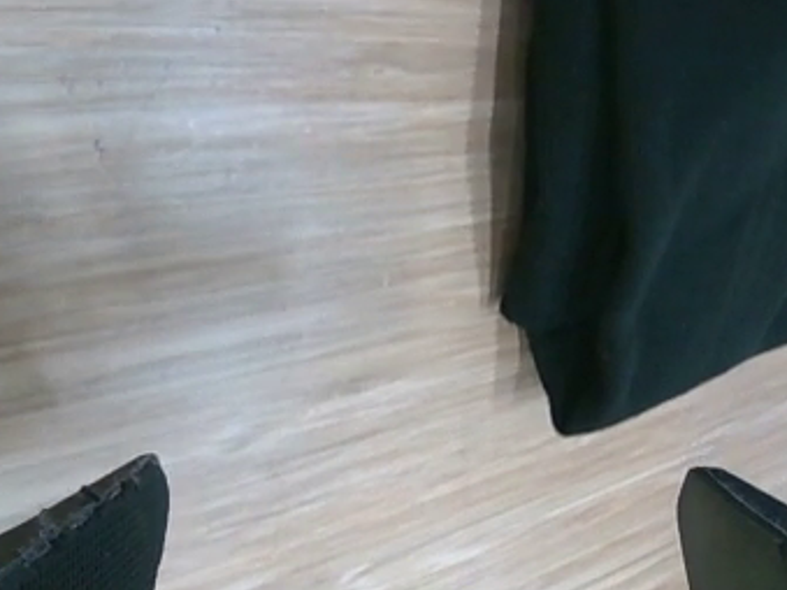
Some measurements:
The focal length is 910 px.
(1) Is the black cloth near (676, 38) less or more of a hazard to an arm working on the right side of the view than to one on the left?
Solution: More
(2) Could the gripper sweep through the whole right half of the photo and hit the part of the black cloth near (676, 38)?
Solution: Yes
